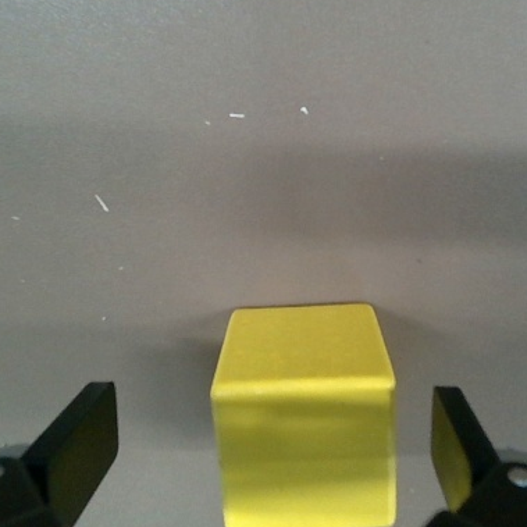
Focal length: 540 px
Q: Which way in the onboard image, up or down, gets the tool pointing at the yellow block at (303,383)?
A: up
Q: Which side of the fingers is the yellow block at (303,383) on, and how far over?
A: right by 8 millimeters
